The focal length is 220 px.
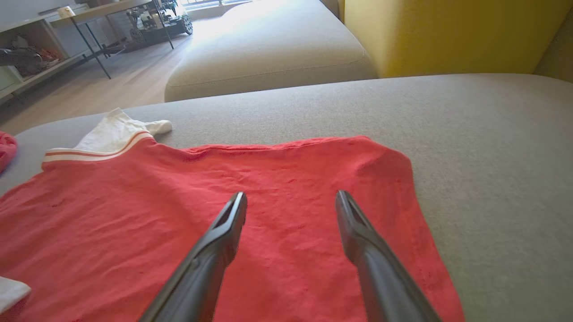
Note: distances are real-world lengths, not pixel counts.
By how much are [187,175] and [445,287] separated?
0.22m

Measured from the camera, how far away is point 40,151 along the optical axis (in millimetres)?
312

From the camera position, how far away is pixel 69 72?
215.3 cm

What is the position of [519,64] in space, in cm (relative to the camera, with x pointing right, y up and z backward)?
(47.0, 19.6, -42.9)

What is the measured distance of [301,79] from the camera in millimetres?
576

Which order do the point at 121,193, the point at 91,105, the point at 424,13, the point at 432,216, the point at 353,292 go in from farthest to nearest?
the point at 91,105, the point at 424,13, the point at 121,193, the point at 432,216, the point at 353,292

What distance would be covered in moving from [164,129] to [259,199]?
19.5cm

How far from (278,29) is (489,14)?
1.916ft

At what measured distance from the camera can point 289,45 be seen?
0.63m

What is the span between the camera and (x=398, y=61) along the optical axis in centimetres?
49.5

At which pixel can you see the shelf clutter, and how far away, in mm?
(49, 58), 1817 mm

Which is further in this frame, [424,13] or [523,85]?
[424,13]

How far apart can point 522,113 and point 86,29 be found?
3.14 meters

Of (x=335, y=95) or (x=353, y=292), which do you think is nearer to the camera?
(x=353, y=292)

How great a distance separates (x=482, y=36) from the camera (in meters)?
0.41

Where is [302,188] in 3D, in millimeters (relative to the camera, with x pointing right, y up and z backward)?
(13, -23, -190)

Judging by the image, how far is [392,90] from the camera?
0.32 metres

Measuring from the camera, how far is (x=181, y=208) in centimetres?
18.4
